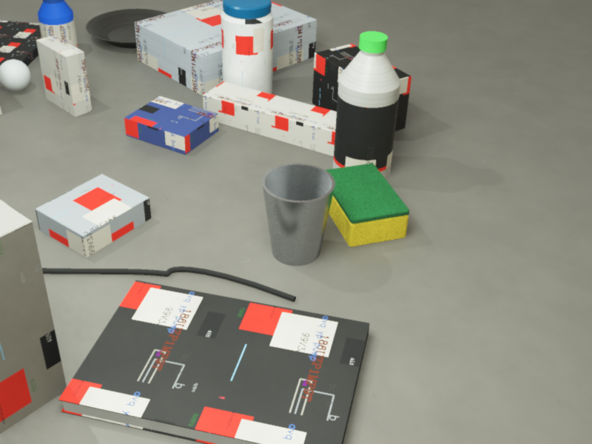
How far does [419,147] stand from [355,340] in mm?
381

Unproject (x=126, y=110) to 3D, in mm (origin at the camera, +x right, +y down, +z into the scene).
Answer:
(-229, -151, 1024)

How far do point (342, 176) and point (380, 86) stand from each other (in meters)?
0.11

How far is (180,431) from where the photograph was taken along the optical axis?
582 millimetres

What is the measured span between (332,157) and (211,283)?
0.907ft

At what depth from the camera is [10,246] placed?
1.696 ft

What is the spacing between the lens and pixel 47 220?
2.544ft

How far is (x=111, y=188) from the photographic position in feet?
2.68

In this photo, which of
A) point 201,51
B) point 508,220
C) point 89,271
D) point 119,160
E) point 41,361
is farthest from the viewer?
point 201,51

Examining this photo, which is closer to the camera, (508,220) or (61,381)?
(61,381)

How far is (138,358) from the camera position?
632mm

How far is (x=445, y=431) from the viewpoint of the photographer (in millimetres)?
598

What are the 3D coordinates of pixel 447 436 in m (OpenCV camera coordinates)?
(0.119, 0.168, 0.594)

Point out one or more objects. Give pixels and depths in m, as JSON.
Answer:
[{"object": "box", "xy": [199, 44], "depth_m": 1.062}, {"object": "sponge", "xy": [366, 206], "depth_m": 0.789}]

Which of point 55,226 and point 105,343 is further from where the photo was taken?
point 55,226

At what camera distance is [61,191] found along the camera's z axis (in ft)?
2.82

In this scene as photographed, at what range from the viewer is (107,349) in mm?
639

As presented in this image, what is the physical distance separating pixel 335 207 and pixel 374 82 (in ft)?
0.47
